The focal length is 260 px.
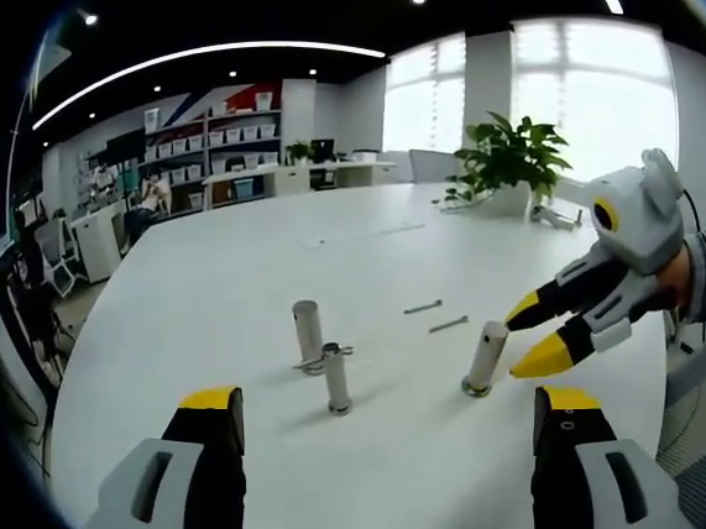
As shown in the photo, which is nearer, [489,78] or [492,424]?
[492,424]

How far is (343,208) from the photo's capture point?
2.525 ft

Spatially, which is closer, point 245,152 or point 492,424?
point 492,424

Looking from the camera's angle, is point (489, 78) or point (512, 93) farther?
point (489, 78)

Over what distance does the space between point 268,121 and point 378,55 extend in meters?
2.40

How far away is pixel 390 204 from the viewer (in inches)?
32.15

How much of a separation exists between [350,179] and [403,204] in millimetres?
2954

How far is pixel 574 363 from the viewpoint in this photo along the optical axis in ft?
0.40

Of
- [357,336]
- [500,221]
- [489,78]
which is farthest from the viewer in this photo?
[489,78]

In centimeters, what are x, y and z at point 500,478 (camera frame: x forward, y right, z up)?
(10.7, 9.2, -14.1)

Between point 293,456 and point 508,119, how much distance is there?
2.97 metres

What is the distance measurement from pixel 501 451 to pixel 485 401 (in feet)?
0.16

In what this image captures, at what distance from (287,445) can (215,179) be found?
309.8 centimetres

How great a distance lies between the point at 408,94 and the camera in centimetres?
341.0

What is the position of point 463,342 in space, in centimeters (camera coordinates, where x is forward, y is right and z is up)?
(23.8, 11.0, -7.9)

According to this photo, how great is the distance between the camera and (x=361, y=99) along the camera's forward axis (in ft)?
14.68

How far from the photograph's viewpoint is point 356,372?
21.3 cm

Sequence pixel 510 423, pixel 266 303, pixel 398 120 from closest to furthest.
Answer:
pixel 510 423
pixel 266 303
pixel 398 120

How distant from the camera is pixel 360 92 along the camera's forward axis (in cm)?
444.2

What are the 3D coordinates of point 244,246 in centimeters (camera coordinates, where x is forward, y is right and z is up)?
(50.1, -22.2, 3.8)

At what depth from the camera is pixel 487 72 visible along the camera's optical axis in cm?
203.6

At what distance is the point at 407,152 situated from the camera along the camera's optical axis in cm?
369.9

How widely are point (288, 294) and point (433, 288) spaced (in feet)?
0.63
